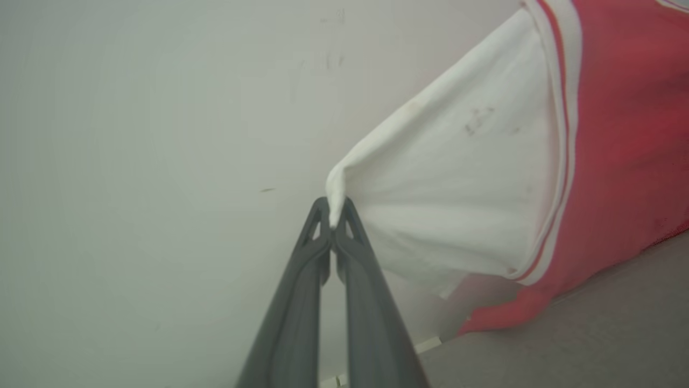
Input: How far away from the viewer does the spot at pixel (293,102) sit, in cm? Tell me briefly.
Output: Measured from the camera, the spot at pixel (293,102) is 16.7 cm away.
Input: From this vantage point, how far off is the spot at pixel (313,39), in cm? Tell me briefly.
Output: The spot at pixel (313,39) has a depth from the camera of 15.3 cm.
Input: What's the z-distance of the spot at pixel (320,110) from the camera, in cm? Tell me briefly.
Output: The spot at pixel (320,110) lies at roughly 17.0 cm from the camera.
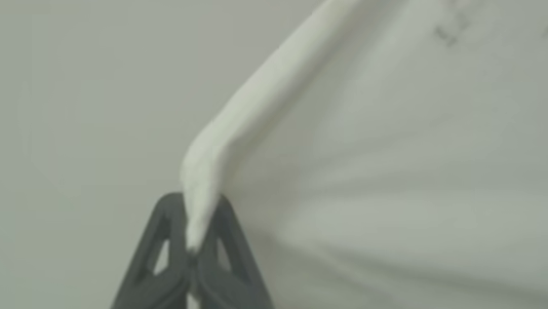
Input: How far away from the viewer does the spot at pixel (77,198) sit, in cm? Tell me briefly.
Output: Measured from the camera, the spot at pixel (77,198) is 36.3 cm away.
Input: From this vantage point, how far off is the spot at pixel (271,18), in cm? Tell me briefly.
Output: The spot at pixel (271,18) has a depth from the camera of 35.7 cm.
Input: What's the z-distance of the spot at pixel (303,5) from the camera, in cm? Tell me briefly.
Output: The spot at pixel (303,5) lies at roughly 35.7 cm from the camera.
